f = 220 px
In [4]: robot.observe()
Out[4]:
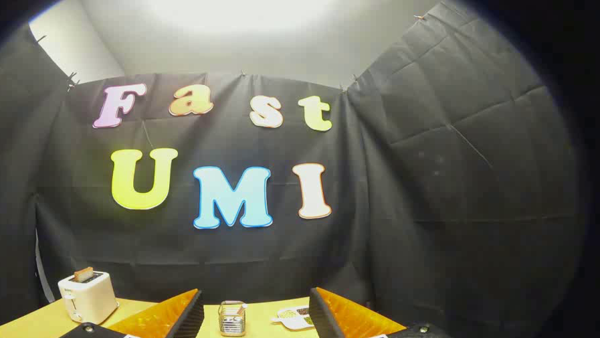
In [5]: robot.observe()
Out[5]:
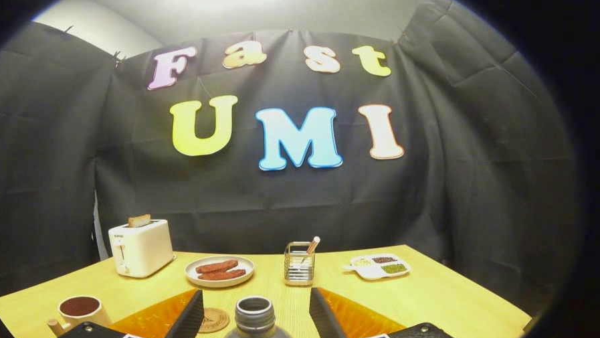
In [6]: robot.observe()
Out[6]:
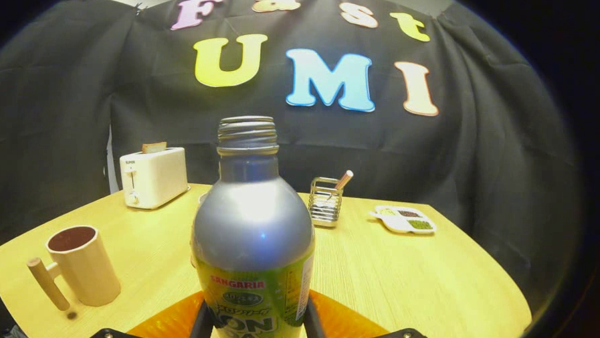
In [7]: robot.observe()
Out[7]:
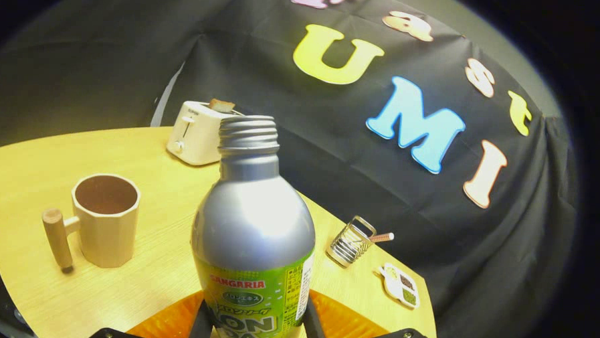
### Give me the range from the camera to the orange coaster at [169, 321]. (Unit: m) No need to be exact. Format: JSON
{"result_m": 0.07}

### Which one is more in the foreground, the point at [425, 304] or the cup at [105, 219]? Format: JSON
{"result": "cup at [105, 219]"}

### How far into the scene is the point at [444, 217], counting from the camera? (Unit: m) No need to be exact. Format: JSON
{"result_m": 0.69}

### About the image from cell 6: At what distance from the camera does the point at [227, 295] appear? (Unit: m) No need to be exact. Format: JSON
{"result_m": 0.08}

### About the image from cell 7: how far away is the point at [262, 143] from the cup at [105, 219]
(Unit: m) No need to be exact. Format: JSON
{"result_m": 0.19}

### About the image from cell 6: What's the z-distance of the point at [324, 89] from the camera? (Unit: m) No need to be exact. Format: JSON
{"result_m": 0.78}

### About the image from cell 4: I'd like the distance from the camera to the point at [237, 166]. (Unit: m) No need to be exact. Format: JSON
{"result_m": 0.94}

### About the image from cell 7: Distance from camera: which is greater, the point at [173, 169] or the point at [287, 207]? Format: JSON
{"result": "point at [173, 169]"}

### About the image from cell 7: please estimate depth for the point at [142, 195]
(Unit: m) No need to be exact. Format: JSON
{"result_m": 0.34}

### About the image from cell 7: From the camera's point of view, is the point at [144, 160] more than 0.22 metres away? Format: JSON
{"result": true}

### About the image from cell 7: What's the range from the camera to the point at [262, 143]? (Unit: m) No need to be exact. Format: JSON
{"result_m": 0.09}

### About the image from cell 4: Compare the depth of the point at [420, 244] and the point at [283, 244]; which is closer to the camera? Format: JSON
{"result": "point at [420, 244]"}

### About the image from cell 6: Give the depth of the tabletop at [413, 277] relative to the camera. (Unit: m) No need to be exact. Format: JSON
{"result_m": 0.28}

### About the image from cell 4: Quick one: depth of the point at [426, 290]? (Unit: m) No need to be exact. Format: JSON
{"result_m": 0.57}

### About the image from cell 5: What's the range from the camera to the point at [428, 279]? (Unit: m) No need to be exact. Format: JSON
{"result_m": 0.40}

